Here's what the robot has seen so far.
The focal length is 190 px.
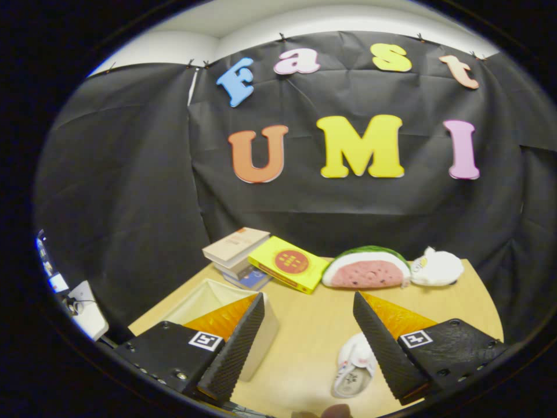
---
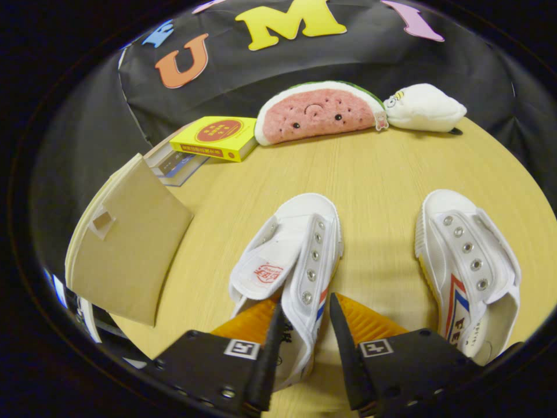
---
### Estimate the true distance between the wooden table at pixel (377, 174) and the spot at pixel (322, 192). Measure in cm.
9.3

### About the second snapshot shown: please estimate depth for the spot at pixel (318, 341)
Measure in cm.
12.2

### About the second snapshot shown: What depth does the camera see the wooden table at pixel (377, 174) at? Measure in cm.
25.5

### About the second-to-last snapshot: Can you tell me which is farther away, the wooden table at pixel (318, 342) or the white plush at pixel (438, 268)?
white plush

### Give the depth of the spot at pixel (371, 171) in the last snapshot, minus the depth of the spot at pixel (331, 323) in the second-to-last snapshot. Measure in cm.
-14.6

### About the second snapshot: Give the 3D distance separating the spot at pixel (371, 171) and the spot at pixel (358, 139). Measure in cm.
14.4

